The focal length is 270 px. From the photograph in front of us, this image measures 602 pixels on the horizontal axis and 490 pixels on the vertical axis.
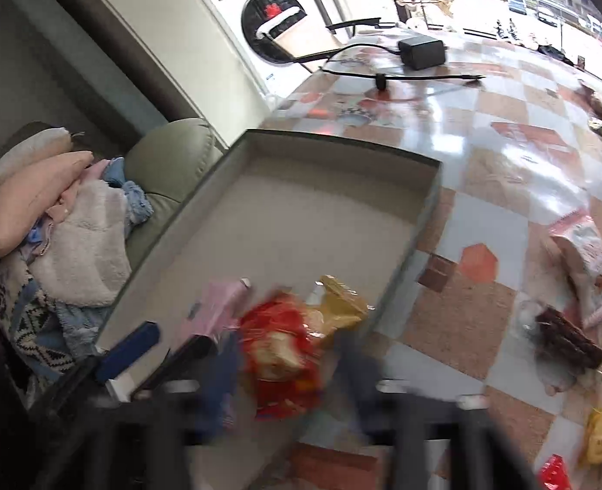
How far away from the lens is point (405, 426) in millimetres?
56

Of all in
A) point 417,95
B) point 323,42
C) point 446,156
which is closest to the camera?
point 446,156

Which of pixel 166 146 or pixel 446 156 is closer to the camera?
pixel 446 156

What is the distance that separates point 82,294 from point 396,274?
1.778 ft

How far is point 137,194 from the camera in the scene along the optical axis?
1.709 feet

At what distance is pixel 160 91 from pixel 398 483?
3.361 feet

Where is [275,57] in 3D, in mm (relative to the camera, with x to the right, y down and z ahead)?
(-122, -1028, 1201)

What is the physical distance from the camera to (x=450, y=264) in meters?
0.159

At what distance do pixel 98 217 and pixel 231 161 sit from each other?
1.496 ft

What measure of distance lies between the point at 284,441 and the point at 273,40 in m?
1.056

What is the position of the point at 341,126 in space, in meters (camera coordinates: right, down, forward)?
(0.045, -0.130, 0.272)

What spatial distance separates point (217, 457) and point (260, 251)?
0.550 ft

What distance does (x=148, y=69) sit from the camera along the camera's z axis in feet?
2.045

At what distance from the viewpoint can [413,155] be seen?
0.174m

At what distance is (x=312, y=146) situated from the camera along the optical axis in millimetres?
234

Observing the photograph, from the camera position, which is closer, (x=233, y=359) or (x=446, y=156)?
(x=233, y=359)

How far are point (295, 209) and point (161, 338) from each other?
0.551ft

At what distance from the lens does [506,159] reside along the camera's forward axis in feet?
0.584

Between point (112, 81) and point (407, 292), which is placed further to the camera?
point (112, 81)

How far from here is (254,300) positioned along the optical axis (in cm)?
19.7

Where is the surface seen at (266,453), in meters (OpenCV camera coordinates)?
(-0.021, 0.133, 0.133)

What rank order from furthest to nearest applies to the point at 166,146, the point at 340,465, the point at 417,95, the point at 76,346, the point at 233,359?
1. the point at 166,146
2. the point at 76,346
3. the point at 417,95
4. the point at 340,465
5. the point at 233,359

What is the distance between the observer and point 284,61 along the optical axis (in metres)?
1.250
